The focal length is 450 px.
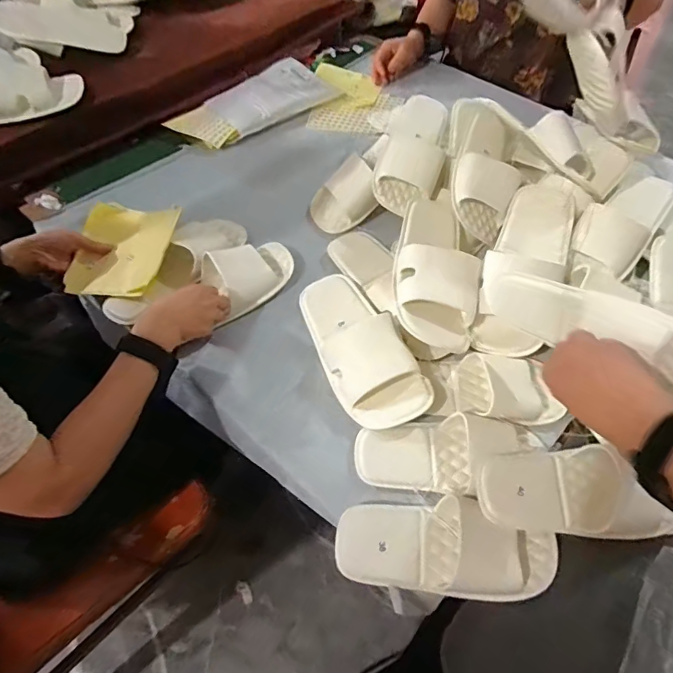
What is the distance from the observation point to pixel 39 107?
34.09 inches

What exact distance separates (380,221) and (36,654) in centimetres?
85.9

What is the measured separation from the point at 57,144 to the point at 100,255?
0.29 m

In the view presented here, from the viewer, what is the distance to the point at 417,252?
61.0 cm

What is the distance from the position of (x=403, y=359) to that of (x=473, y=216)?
0.882ft

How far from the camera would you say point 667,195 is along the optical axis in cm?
68.3

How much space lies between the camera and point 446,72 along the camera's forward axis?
1164 millimetres

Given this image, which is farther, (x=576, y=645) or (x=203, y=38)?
(x=203, y=38)

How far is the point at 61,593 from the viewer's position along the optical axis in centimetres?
70.4

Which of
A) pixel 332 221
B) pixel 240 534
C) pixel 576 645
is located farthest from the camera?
pixel 240 534

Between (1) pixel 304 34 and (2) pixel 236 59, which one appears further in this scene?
(1) pixel 304 34

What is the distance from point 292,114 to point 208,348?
0.63 m

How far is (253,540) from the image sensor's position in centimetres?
115.8

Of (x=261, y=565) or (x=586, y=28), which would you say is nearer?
(x=586, y=28)

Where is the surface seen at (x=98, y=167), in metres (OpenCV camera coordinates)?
(-0.461, -0.328, 0.925)

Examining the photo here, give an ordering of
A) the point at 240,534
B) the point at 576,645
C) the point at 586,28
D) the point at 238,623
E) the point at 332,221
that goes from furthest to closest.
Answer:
the point at 240,534 → the point at 238,623 → the point at 332,221 → the point at 586,28 → the point at 576,645

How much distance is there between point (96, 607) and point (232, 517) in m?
0.48

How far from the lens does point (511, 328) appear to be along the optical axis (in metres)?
0.60

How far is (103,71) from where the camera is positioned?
94.4cm

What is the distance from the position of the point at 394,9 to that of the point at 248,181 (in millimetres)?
1396

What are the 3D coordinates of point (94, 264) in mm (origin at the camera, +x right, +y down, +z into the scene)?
(-397, -118, 778)

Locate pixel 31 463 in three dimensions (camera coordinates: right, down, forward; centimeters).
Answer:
(-29.0, 12.2, 44.6)

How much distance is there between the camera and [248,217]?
99.2 centimetres
